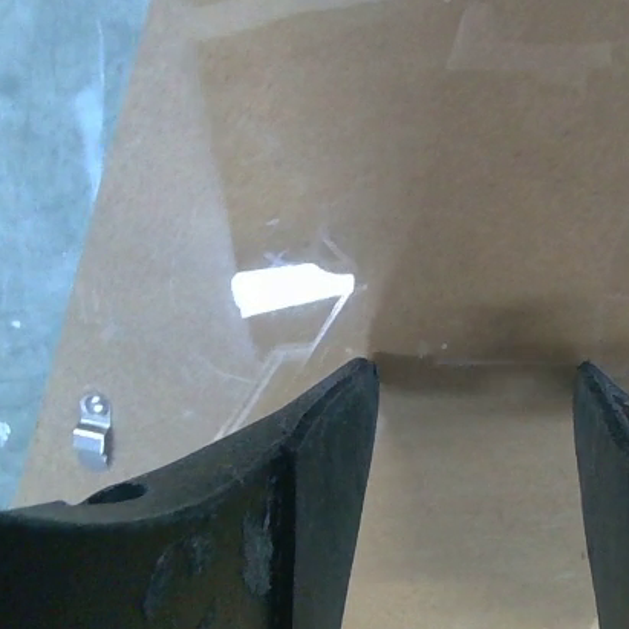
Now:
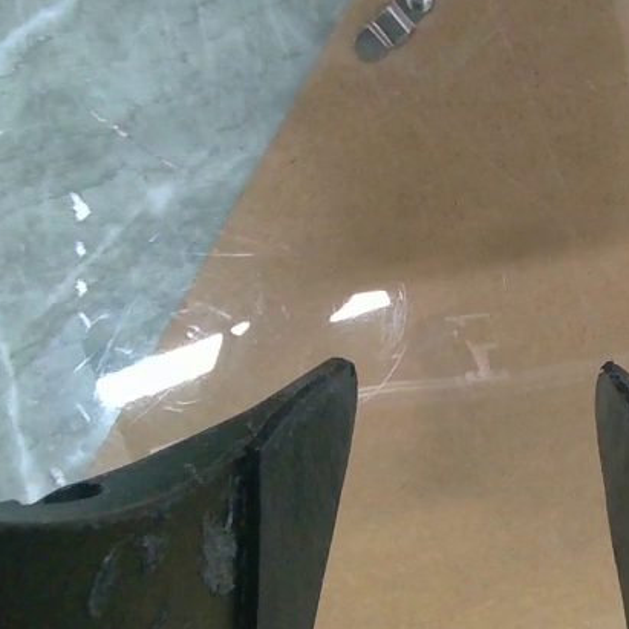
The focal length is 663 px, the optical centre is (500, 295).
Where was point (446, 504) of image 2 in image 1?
hidden
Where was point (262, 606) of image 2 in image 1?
on the gripper
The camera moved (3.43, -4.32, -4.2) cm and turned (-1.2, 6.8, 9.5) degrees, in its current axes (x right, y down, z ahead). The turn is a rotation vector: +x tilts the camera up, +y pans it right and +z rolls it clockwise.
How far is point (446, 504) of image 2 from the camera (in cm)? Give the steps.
In image 1: hidden, so can't triangulate
Estimated depth ≈ 21.7 cm
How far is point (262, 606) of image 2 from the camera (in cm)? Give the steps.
In image 1: it moves with the camera, so can't triangulate
Estimated depth ≈ 9.1 cm
